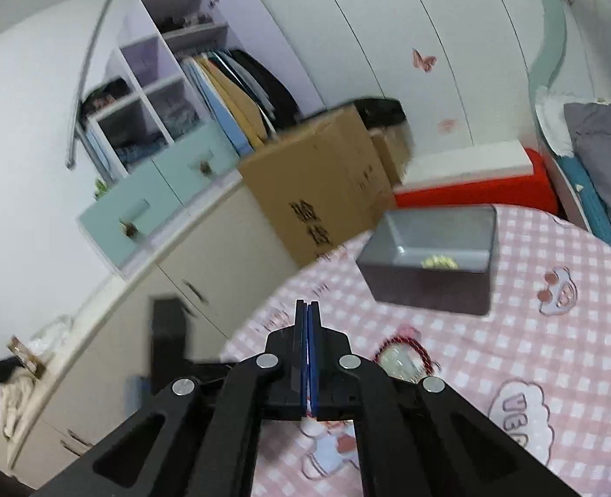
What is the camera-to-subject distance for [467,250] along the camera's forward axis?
0.29m

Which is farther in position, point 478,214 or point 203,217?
point 203,217

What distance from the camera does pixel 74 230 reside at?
929mm

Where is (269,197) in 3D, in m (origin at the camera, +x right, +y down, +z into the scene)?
(-0.144, -0.205, 1.065)

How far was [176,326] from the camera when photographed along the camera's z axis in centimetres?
14.8

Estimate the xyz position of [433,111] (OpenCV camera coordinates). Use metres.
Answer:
(0.646, -0.688, 1.115)

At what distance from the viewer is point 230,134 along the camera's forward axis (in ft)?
3.60

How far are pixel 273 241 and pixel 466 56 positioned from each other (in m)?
1.29

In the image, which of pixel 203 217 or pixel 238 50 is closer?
pixel 203 217

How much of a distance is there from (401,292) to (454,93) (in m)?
1.24

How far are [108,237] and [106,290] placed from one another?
0.28m

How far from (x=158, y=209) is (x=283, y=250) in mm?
591

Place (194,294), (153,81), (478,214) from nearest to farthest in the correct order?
(478,214) < (194,294) < (153,81)

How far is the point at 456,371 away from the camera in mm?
195

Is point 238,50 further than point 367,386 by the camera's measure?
Yes

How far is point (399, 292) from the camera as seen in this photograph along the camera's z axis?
27.2cm

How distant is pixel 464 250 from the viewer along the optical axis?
11.44 inches

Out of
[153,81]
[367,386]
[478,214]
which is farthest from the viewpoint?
[153,81]

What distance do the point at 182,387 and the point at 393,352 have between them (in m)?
0.23

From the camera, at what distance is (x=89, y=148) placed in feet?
2.35

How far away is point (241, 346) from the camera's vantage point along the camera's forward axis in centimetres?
35.8

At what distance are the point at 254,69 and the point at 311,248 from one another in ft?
3.21

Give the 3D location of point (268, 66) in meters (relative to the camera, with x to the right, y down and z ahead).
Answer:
(-0.206, -1.019, 1.247)
